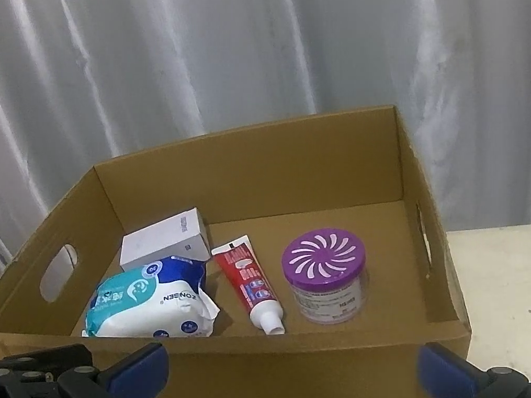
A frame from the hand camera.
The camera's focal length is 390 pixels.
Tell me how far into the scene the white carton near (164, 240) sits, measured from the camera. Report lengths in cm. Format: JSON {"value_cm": 36.9}
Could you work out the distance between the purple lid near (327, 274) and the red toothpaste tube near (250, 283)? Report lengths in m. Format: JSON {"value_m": 0.070}
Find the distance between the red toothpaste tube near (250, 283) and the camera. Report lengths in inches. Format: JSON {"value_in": 11.6}
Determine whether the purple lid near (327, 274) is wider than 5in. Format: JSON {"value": false}
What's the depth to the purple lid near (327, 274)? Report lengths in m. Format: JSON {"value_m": 0.252}
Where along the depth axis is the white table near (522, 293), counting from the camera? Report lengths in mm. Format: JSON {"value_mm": 268}
